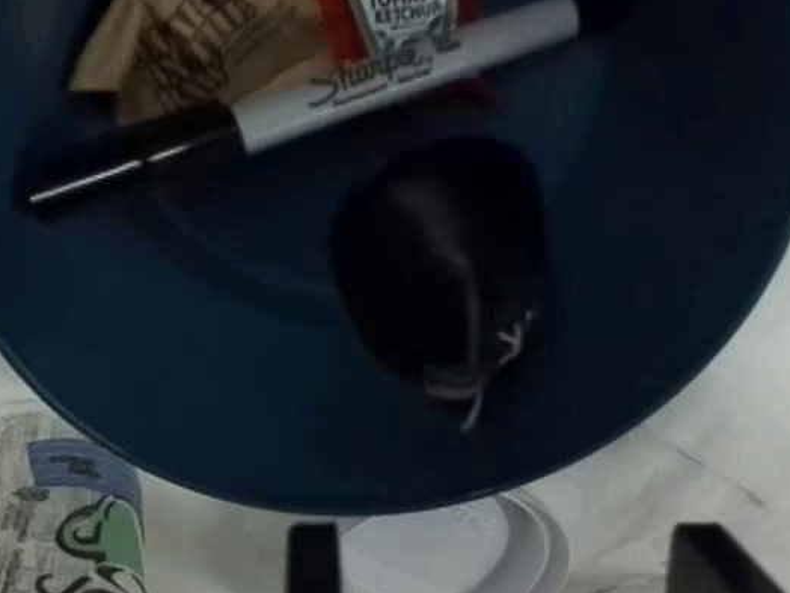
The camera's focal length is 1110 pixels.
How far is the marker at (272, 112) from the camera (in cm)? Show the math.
True size ≈ 13.1 cm
Opposite edges: (18, 197), (578, 11)
Apparent size = √((578 − 18)² + (197 − 11)²) = 590 px
Depth = focal length × true size ÷ apparent size = 1110 × 13.1 ÷ 590 = 24.6 cm
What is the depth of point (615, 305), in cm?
27.3
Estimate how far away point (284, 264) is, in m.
0.304
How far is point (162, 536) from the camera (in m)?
0.396
